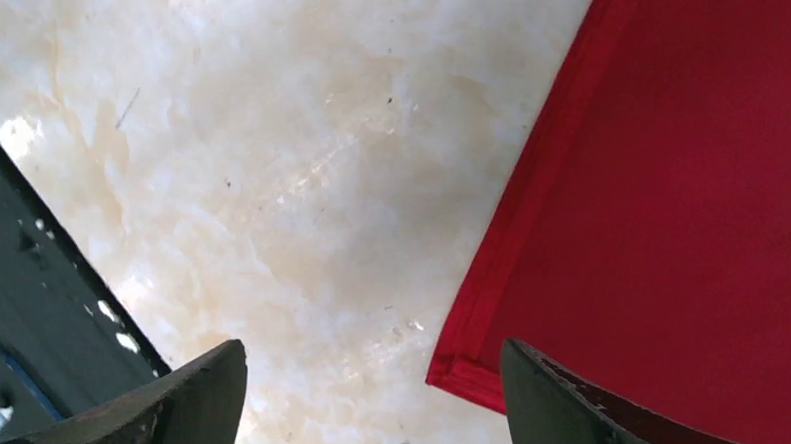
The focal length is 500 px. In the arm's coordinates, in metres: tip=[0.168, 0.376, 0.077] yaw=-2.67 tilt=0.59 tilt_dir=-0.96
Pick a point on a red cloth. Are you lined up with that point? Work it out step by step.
Red cloth: at (671, 265)
Where the gripper would land: (388, 285)
Offset right in the picture ~ 0.110 m
Offset up in the picture ~ 0.013 m
Picture right, in the arm's axes = (cos(yaw), sin(yaw)) = (cos(-2.67), sin(-2.67)) = (-0.891, -0.454)
Picture up, in the arm's axes = (-sin(yaw), cos(yaw)) = (0.454, -0.891)
Move = offset right * picture right + offset up * picture up = 0.110 * (-0.891, -0.454) + 0.013 * (0.454, -0.891) = (-0.092, -0.062) m
New position = tip + move = (0.168, 0.376) + (-0.092, -0.062) = (0.076, 0.314) m
Distance to move = sqrt((-0.092)**2 + (-0.062)**2) = 0.111 m
Lined up (within 0.02 m)? 0.111 >= 0.02, so no
